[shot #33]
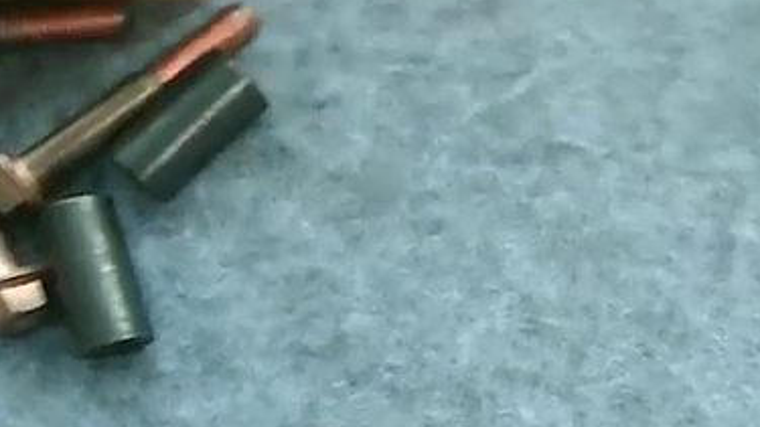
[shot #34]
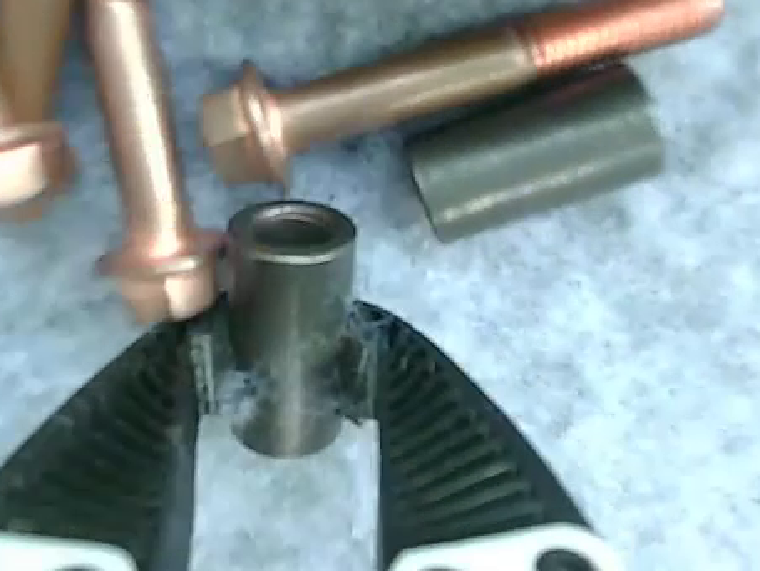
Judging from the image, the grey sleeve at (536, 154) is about 37 mm long.
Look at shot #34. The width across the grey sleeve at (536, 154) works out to 19 mm.
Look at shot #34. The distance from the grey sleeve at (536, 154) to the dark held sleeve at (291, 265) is 42 mm.
